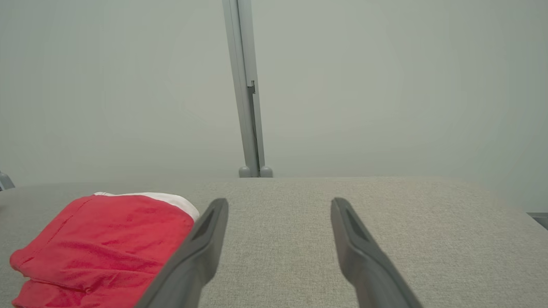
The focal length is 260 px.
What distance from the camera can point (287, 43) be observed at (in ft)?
2.249

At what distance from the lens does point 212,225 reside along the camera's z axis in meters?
0.084

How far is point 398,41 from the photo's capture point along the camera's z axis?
65.3 cm

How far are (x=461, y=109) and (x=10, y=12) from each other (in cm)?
127.8

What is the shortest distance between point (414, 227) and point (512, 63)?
601 millimetres

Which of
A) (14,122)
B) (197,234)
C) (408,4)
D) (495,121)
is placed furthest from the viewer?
(14,122)

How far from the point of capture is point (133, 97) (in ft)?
2.590

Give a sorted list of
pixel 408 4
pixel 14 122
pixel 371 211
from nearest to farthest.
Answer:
pixel 371 211 < pixel 408 4 < pixel 14 122

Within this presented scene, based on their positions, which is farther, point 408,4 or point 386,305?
point 408,4

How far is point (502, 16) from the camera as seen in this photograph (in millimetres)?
604

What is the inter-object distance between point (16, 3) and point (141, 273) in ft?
3.003

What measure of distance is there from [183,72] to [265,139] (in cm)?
29.9

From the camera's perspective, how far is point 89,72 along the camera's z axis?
0.771m

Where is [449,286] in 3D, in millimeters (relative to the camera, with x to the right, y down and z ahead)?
(179, 134, 244)

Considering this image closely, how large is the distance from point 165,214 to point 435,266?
0.325m

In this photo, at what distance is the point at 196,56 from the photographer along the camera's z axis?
72.6 cm

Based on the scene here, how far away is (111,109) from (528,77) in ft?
3.822

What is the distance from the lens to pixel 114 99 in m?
0.797

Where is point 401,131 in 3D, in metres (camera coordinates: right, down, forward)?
(0.361, -0.063, 0.740)

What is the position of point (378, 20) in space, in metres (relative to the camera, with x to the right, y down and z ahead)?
(0.247, -0.316, 0.642)

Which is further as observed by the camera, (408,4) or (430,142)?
(430,142)

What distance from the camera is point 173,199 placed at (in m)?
0.342
